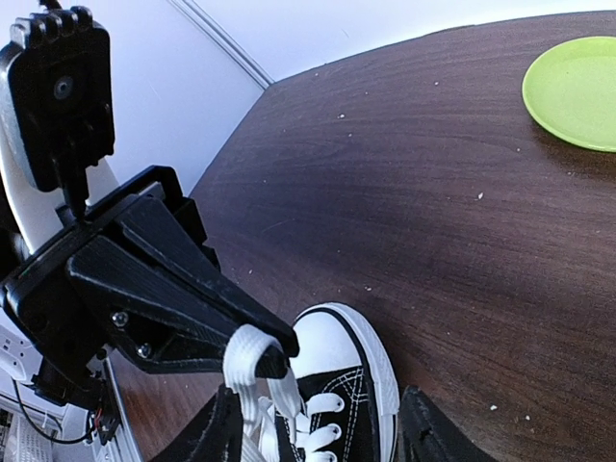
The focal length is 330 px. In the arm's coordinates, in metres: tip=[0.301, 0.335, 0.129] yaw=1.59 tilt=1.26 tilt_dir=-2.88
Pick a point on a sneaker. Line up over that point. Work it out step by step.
Sneaker: pixel (345, 423)
Spot straight below the gripper: (438, 428)
Error right in the picture ~ -0.039 m
Error up in the picture ~ 0.008 m
Picture right, in the arm's axes = (cos(yaw), sin(yaw)) = (cos(1.59), sin(1.59)) = (-0.019, 1.000)
Picture up, in the arm's axes = (-sin(yaw), cos(yaw)) = (-1.000, -0.019)
Move = error right * picture right + error up * picture up = -0.039 * (-0.019, 1.000) + 0.008 * (-1.000, -0.019) = (-0.007, -0.039) m
New position = tip + move = (0.301, 0.335) + (-0.007, -0.039) = (0.294, 0.296) m
Distance to move = sqrt((-0.007)**2 + (-0.039)**2) = 0.040 m
Lined up before moving (within 0.02 m)? 0.040 >= 0.02, so no
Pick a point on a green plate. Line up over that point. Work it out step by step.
Green plate: pixel (570, 82)
Spot straight below the gripper: (438, 428)
Error right in the picture ~ 0.206 m
Error up in the picture ~ 0.208 m
Picture right, in the arm's axes = (cos(yaw), sin(yaw)) = (cos(1.59), sin(1.59)) = (-0.019, 1.000)
Picture up, in the arm's axes = (-sin(yaw), cos(yaw)) = (-1.000, -0.019)
Move = error right * picture right + error up * picture up = 0.206 * (-0.019, 1.000) + 0.208 * (-1.000, -0.019) = (-0.212, 0.202) m
New position = tip + move = (0.301, 0.335) + (-0.212, 0.202) = (0.089, 0.537) m
Distance to move = sqrt((-0.212)**2 + 0.202**2) = 0.293 m
Lined up before moving (within 0.02 m)? 0.293 >= 0.02, so no
